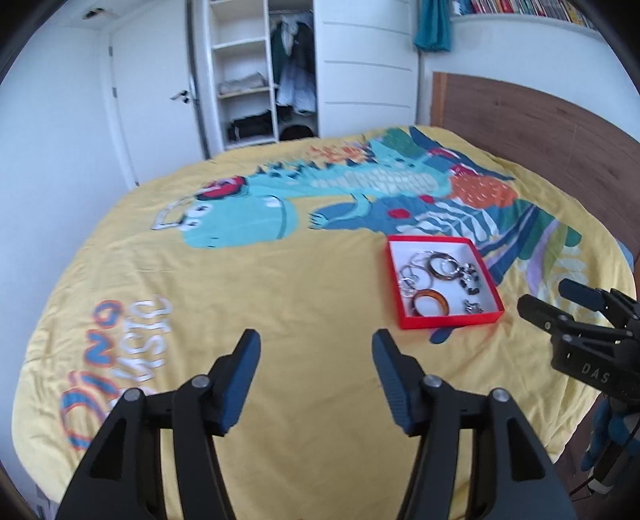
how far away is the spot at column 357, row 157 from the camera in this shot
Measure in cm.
Somewhere near 95.5 centimetres.
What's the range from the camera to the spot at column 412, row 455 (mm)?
I'd say 229 millimetres.
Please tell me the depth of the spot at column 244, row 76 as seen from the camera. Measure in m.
Approximately 1.446 metres.
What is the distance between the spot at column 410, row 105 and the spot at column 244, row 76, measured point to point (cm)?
Approximately 130.3 centimetres.
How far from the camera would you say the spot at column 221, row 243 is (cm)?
The camera is 56.4 centimetres from the spot at column 221, row 243.
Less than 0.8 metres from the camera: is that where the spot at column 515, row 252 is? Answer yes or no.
yes
